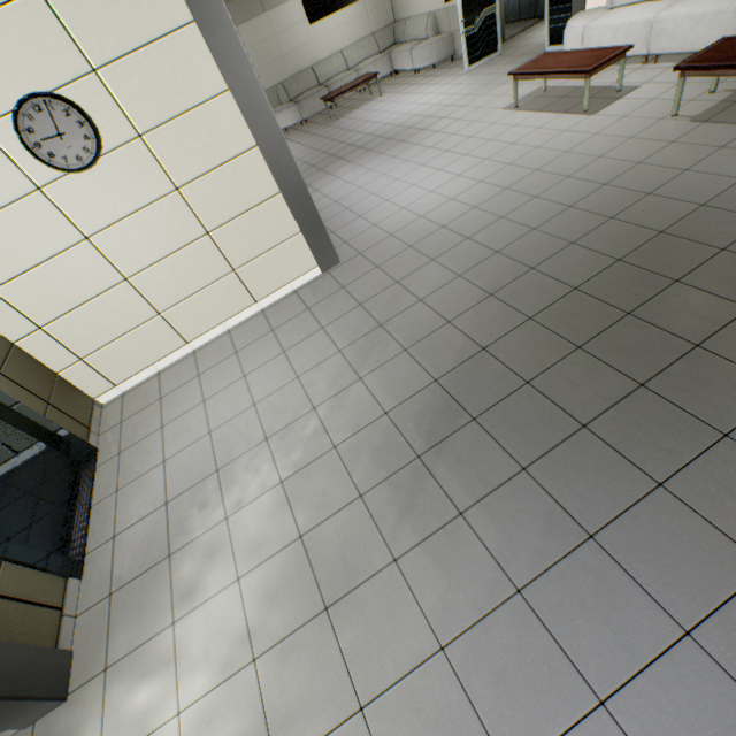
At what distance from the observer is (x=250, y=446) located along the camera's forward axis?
3.30 metres

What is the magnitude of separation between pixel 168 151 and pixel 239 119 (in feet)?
2.50

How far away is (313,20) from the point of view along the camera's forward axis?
8.48 meters

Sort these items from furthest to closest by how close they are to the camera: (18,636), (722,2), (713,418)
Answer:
(722,2)
(18,636)
(713,418)

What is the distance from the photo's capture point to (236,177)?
391 cm

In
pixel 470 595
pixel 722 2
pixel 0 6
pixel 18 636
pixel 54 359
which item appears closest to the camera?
pixel 470 595

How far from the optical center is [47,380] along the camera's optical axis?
13.1 ft

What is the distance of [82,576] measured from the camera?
9.75 feet

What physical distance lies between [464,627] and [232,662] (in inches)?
55.1

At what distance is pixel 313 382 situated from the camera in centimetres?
358

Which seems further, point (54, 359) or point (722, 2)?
point (722, 2)

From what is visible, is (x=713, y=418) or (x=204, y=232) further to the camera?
(x=204, y=232)

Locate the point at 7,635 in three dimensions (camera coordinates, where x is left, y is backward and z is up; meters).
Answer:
(2.27, -2.31, -1.68)

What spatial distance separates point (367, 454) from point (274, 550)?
3.05ft

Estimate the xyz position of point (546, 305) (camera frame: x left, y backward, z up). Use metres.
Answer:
(-1.57, -3.23, 0.55)

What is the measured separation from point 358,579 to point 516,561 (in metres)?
0.95

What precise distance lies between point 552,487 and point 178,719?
8.39 ft

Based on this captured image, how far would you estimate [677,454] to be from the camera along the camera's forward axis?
2139mm

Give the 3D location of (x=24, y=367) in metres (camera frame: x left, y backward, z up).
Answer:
(3.53, -3.78, 0.01)

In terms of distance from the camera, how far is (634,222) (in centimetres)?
355

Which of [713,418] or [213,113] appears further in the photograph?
[213,113]

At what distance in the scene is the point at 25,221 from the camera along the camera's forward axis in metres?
3.37

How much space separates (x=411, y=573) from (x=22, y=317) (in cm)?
445
